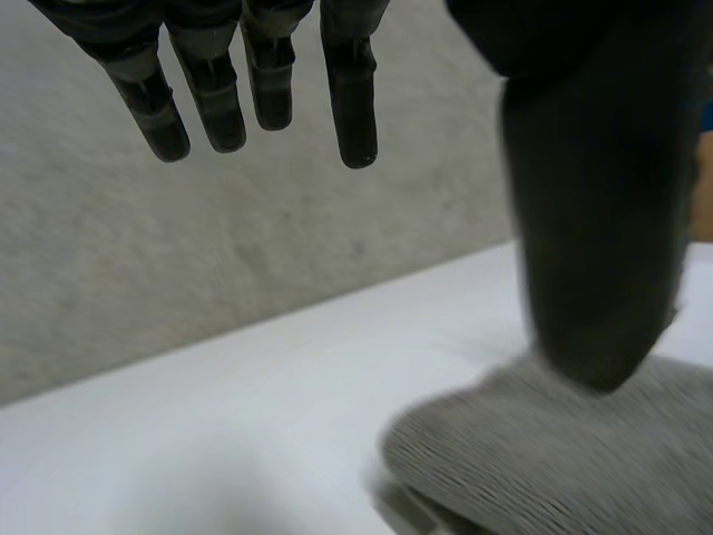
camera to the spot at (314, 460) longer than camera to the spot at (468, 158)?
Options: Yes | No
No
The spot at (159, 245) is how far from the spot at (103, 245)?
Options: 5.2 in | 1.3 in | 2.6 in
2.6 in
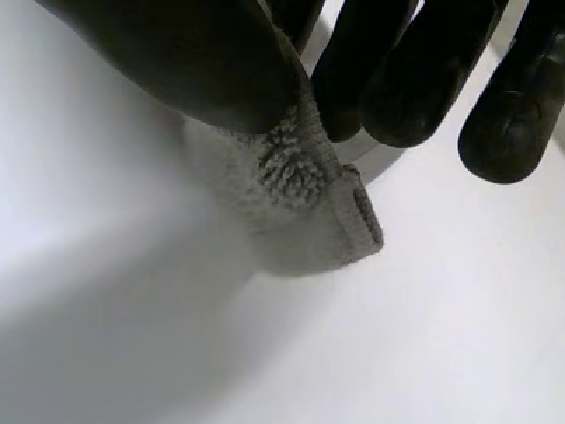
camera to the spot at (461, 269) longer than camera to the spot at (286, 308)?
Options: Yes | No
Yes
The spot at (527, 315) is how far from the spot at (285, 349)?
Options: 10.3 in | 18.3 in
10.3 in
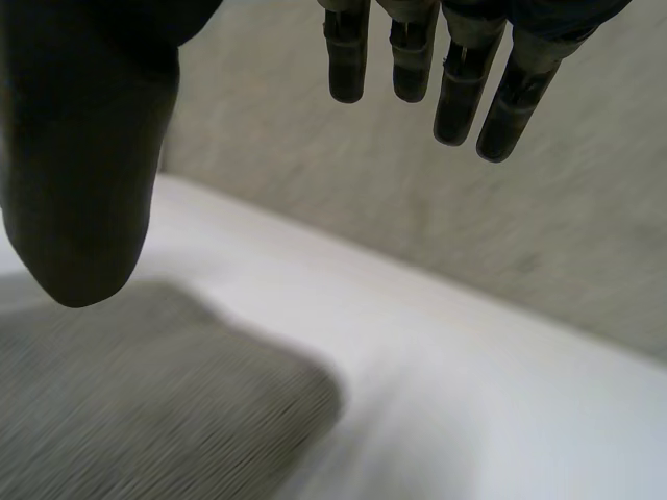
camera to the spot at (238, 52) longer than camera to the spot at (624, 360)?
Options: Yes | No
Yes
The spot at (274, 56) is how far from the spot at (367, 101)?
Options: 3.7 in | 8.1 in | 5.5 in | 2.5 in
8.1 in
